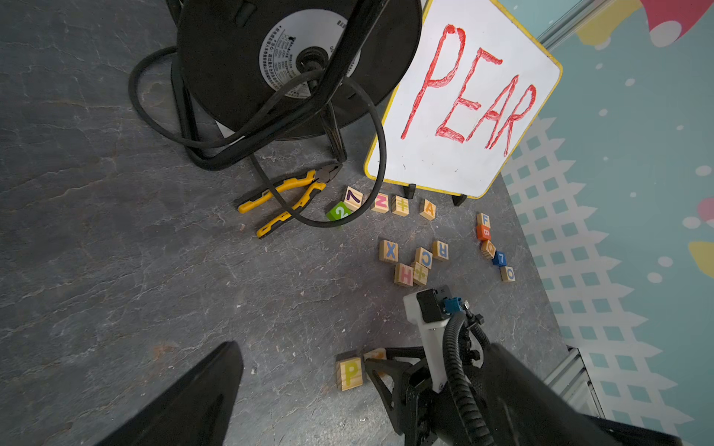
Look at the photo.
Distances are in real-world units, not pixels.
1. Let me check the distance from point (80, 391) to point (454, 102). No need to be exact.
About 54 cm
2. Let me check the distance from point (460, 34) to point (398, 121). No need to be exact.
About 14 cm
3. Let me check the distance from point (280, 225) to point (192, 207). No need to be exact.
About 10 cm
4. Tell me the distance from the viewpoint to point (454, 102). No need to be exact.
About 41 cm
